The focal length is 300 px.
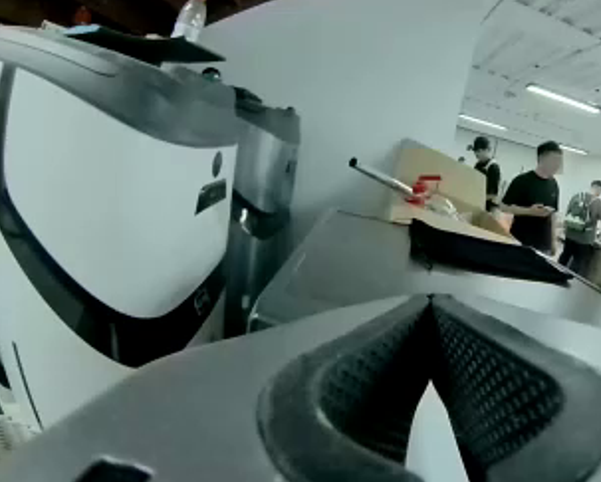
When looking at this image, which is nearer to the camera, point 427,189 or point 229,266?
point 427,189

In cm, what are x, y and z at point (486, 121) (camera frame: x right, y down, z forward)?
(266.9, -168.2, 355.1)

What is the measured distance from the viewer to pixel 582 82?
206.9cm

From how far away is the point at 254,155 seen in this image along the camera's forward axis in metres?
1.129

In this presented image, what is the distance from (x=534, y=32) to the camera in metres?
1.600

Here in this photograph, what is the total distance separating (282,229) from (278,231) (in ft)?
0.141

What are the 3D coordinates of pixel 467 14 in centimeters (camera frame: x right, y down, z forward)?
(86.4, -127.6, 118.3)

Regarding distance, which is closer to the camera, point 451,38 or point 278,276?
point 278,276

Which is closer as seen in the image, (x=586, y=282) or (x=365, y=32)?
(x=586, y=282)

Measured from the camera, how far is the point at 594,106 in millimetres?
2331

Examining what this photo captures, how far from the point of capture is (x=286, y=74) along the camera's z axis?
1.496m

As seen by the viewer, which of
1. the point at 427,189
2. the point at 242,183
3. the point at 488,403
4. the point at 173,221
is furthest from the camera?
the point at 242,183

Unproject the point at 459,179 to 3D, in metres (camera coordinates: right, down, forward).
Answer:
(0.825, -0.301, 1.417)

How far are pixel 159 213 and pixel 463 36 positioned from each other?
5.595 feet

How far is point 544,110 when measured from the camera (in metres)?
3.119

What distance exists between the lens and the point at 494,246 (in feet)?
2.039

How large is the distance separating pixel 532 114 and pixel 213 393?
17.043 feet

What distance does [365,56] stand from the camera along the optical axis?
138.4 centimetres

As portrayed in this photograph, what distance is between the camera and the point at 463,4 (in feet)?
3.822

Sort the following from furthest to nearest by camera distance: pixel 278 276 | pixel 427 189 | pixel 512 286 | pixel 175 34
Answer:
pixel 427 189
pixel 175 34
pixel 512 286
pixel 278 276

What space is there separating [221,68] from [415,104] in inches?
43.62

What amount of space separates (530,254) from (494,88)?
3.808 m

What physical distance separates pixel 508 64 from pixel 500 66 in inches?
5.85
